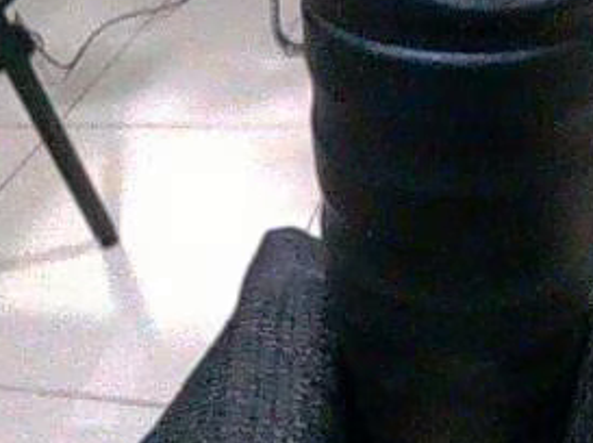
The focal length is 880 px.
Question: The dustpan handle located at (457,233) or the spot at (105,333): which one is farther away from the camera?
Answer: The spot at (105,333).

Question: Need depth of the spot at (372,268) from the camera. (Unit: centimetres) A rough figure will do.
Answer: Approx. 7 centimetres.

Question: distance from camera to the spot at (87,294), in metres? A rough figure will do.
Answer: Approx. 1.11 metres.

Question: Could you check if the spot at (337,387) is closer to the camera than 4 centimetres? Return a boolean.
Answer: False

